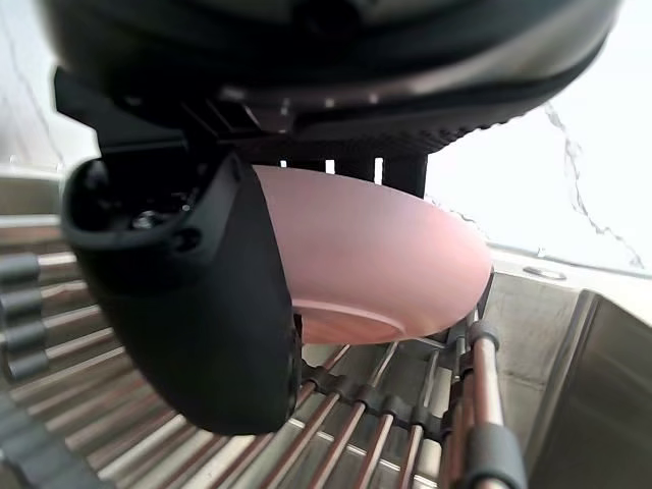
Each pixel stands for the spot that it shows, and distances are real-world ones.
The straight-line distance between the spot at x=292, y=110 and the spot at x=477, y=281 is 82 millimetres.
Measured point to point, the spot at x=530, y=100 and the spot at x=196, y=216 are 60 millimetres apart.
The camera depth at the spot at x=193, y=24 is 40 millimetres.
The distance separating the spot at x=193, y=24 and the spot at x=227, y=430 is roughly 85 millimetres.
